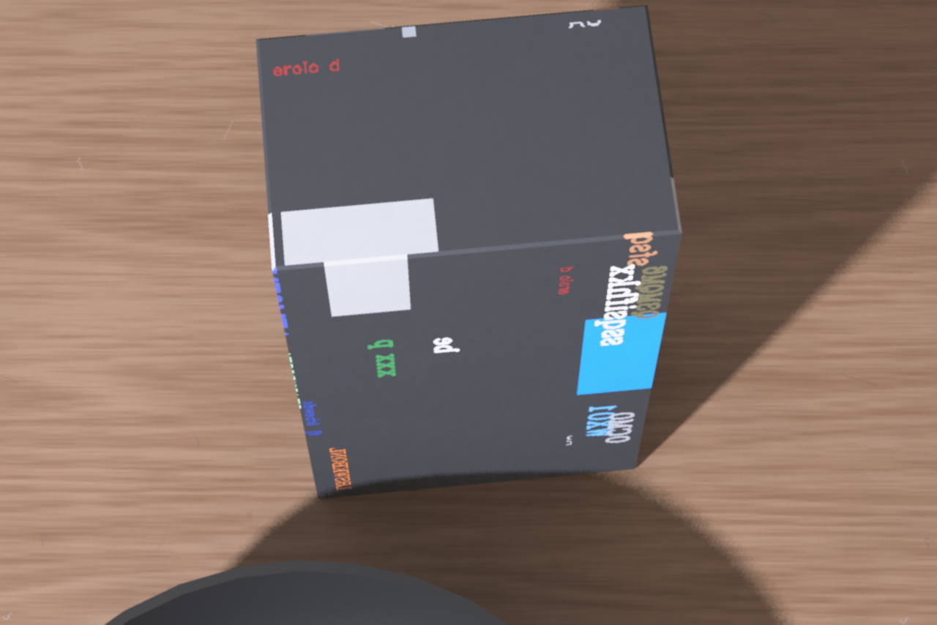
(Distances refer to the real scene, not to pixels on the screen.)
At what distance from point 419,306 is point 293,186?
0.044 meters

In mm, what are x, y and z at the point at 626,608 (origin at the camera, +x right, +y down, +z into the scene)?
(46, 86, 655)

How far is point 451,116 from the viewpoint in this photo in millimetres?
530

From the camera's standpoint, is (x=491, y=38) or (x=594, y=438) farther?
(x=594, y=438)

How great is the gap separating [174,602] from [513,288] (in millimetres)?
139

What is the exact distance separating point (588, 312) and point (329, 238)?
75 millimetres

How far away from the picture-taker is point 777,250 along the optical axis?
699 mm

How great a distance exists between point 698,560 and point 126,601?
16.7cm

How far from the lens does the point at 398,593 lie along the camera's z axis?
608 mm

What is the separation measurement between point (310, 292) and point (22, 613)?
0.181 meters

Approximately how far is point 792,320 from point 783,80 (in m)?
0.084

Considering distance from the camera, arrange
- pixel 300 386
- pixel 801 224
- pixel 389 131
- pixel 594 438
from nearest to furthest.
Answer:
pixel 389 131 → pixel 300 386 → pixel 594 438 → pixel 801 224

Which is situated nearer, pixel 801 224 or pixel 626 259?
pixel 626 259

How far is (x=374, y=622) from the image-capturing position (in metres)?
0.618

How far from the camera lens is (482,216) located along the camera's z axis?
0.520 metres

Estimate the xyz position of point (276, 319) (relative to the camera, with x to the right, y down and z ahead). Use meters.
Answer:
(-0.059, 0.002, 0.691)

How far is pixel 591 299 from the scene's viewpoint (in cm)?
54.9

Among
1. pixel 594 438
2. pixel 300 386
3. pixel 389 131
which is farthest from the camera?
pixel 594 438

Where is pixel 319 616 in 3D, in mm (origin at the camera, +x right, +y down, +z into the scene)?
(-41, 83, 619)

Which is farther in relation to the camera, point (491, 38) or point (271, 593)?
point (271, 593)

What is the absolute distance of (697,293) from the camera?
27.32 inches

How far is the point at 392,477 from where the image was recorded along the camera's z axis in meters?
0.656

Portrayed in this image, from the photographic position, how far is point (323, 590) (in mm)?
613
